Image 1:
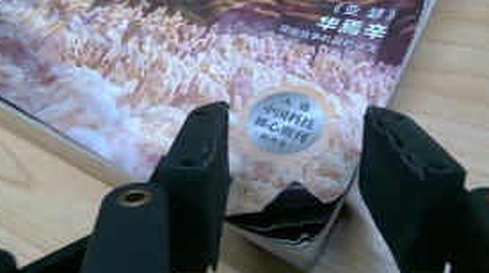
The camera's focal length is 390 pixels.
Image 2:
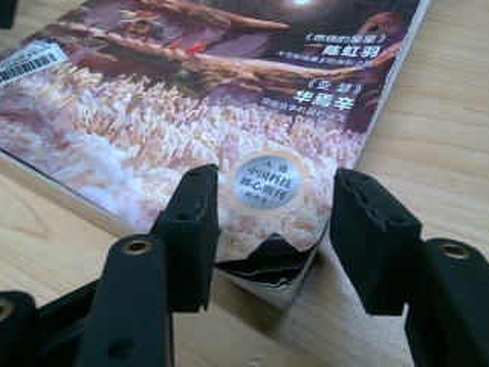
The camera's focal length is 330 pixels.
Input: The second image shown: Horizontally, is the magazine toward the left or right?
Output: left
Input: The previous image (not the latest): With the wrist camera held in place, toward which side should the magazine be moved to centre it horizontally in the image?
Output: right
